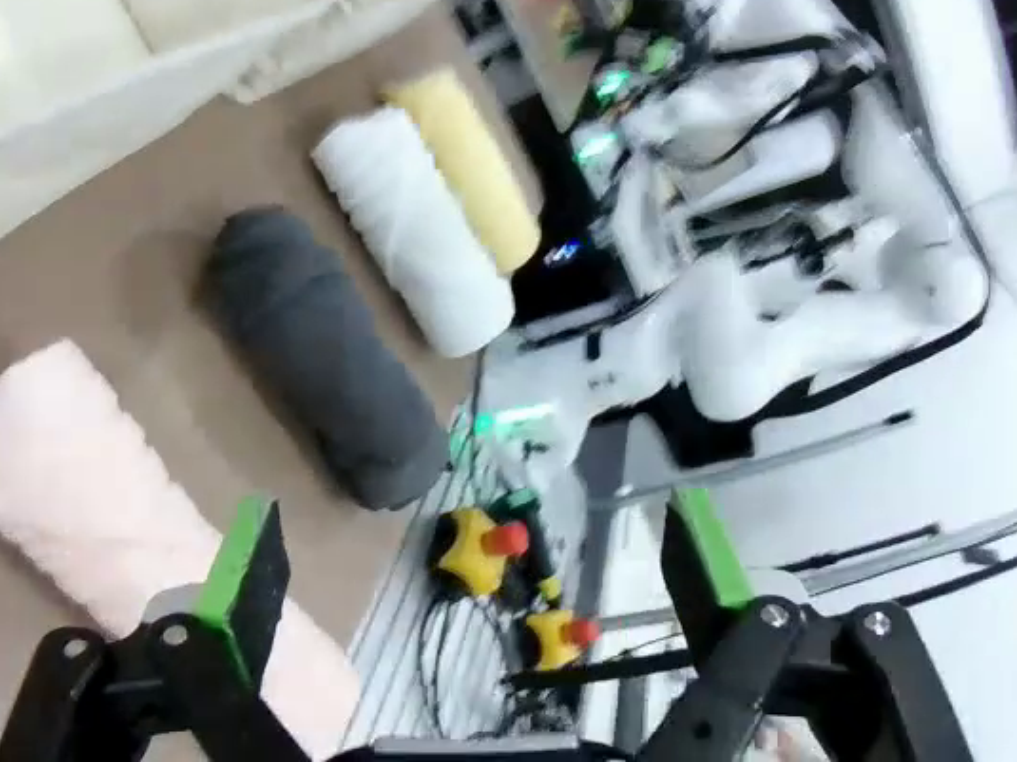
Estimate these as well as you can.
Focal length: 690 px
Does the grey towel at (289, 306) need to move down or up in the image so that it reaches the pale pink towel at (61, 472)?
down

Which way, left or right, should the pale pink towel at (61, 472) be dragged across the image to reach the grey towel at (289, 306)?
right

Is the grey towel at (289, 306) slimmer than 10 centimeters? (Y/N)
Y

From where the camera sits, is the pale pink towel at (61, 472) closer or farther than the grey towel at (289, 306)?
closer

